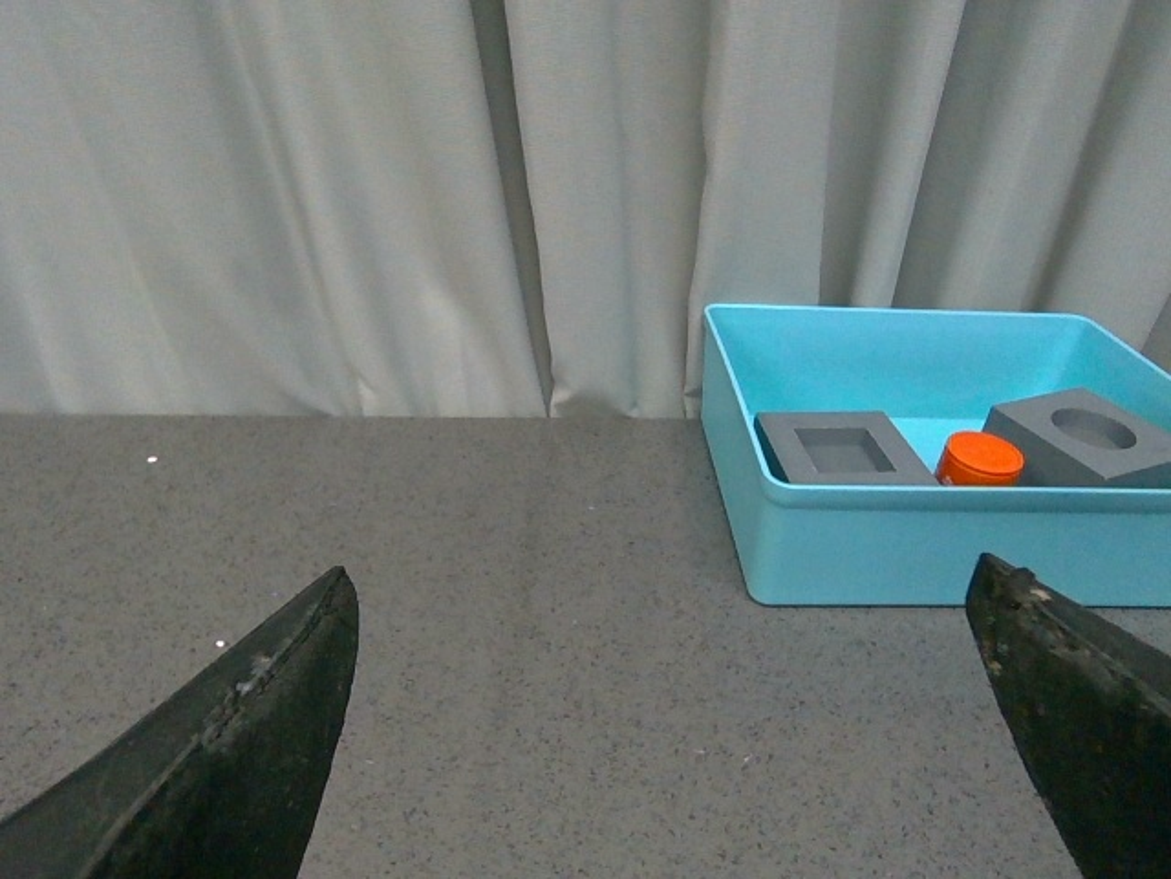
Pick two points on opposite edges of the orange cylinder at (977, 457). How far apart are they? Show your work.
True size ~ 5.1 cm
Endpoints: (942, 456), (1024, 460)
Size in the image = sqrt((1024 - 942)**2 + (460 - 456)**2) = 82 px
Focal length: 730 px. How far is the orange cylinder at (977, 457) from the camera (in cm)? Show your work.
Distance = focal length * true size / size in the image = 730 * 5.1 / 82 = 45.4 cm
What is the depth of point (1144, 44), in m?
0.52
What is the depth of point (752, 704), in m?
0.40
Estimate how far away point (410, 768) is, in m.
0.36
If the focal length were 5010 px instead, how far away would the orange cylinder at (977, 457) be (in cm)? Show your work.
Distance = focal length * true size / size in the image = 5010 * 5.1 / 82 = 311.6 cm
